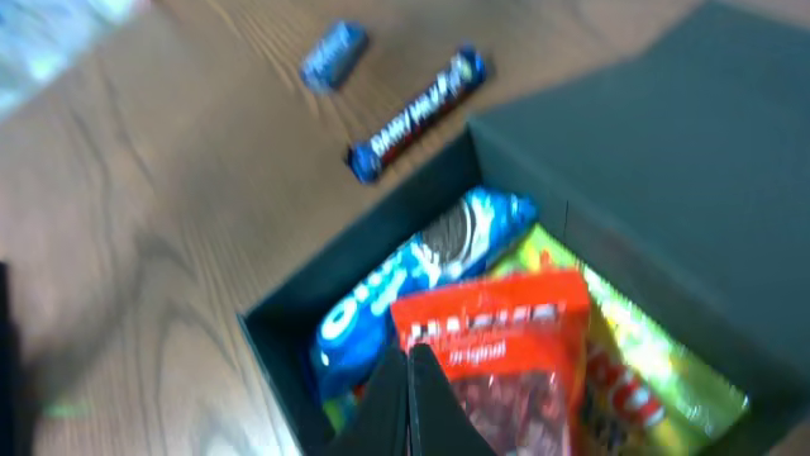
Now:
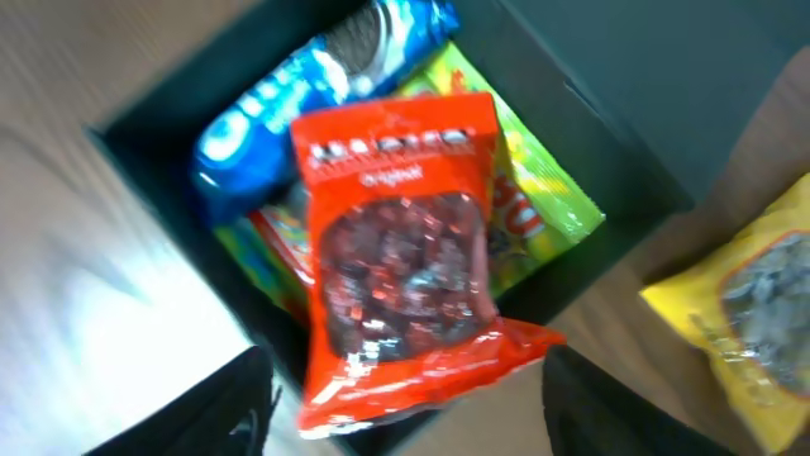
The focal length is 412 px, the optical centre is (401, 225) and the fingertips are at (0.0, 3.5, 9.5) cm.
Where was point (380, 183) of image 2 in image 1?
[466, 360]
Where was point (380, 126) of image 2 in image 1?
[470, 304]
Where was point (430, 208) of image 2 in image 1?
[516, 387]
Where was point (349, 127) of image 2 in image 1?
[442, 307]
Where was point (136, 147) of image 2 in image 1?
[269, 329]
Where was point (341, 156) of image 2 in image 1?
[434, 334]
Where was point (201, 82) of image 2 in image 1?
[325, 274]
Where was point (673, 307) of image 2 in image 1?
out of view
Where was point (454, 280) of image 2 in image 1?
out of view
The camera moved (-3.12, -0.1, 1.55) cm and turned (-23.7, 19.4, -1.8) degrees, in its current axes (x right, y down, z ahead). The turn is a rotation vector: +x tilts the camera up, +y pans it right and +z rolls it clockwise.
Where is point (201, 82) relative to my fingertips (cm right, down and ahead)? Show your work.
Same point in image 1: (325, 274)
Lens distortion: small
With the camera's turn undone = (325, 274) rotated by (23.7, -19.4, 1.8) degrees = (157, 87)
Shift in x = 157 - 201 = -44 px
Pixels from centre = 157 - 401 = -244 px
Depth = (focal length · move right - pixels from centre · move ahead) / shift = (412 · (-3.12) - (-244) · 1.55) / (-44) = (-1285.44 - (-378.2)) / (-44) = -907.24 / (-44) = 20.6 cm
Right of the camera = (x - centre x) · depth / focal length = (201 - 401) · 20.6 / 412 = -10.0 cm
Down from the camera = (y - centre y) · depth / focal length = (82 - 225) · 20.6 / 412 = -7.2 cm
Offset = (right, down, depth) - fingertips = (-10.0, -7.2, 20.6) - (0.0, 3.5, 9.5) = (-10.0, -10.7, 11.1) cm
Is that point where the fingertips would close? no
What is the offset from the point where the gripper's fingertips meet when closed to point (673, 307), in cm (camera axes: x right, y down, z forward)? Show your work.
Same point in image 1: out of view, so can't triangulate
Depth ≈ 24.2 cm
Right of the camera ≈ 16.2 cm
Down from the camera ≈ 4.8 cm
Offset = (right, down, depth) - fingertips = (16.2, 4.8, 24.2) - (0.0, 3.5, 9.5) = (16.2, 1.3, 14.7) cm
Is that point where the fingertips would close? no
